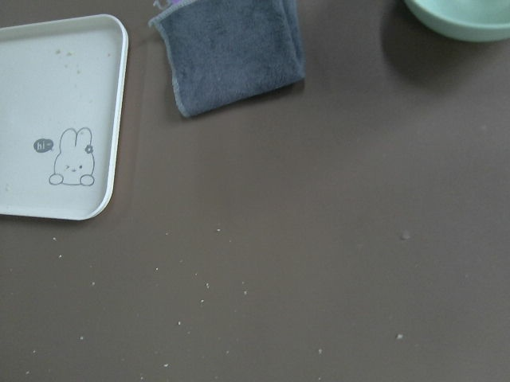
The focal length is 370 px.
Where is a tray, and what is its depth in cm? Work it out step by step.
Pixel: (62, 67)
Edge pixels: (63, 20), (63, 218)
Apparent span = 218 - 20 = 198 px
True span ~ 22.4 cm
Distance from the camera = focal length * true span / apparent span = 370 * 22.4 / 198 = 41.9 cm
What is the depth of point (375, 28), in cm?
31.5
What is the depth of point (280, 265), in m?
0.32
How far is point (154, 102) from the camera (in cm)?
37.4
